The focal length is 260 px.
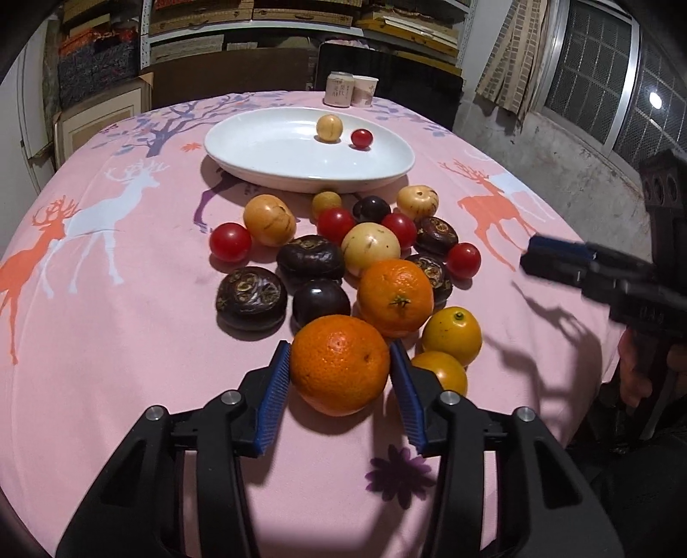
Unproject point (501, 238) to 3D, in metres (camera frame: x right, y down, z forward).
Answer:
(0.187, -0.051, 0.261)

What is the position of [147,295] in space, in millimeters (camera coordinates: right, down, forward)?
(-131, 9, 146)

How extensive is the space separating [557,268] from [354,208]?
164 millimetres

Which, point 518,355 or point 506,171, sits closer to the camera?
point 518,355

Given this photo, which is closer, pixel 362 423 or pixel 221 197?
pixel 362 423

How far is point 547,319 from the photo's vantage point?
190 millimetres

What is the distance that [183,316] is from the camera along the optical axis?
0.470 ft

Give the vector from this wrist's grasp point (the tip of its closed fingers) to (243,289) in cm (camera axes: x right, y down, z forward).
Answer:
(-5.3, -3.1, 1.0)

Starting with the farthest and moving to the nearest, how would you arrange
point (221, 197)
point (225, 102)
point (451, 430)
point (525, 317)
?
point (225, 102) > point (221, 197) > point (525, 317) > point (451, 430)

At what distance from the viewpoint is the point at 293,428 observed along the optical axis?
0.376ft

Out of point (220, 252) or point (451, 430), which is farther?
point (220, 252)

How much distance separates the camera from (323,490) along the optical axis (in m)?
0.093

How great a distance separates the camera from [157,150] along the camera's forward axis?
0.954 ft

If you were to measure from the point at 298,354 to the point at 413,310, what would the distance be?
0.217 ft

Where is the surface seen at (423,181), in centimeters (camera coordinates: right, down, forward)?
(11.0, -13.4, 31.8)

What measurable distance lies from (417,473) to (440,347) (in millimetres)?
69

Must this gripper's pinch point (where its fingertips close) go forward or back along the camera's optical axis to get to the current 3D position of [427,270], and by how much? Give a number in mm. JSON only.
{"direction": "forward", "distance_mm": 46}

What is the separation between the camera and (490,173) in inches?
15.68

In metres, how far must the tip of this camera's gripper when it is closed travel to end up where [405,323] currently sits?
0.039

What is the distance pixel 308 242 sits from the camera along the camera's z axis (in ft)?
0.584

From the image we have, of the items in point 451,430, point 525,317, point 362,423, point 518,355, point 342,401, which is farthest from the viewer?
point 525,317

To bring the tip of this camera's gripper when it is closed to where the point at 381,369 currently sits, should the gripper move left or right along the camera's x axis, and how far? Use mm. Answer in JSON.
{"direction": "right", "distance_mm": 18}

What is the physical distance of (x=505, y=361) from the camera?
0.157 m

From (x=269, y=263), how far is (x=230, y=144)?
207mm

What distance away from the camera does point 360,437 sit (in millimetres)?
115

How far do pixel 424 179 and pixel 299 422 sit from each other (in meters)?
0.324

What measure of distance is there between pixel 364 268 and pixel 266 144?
0.251 m
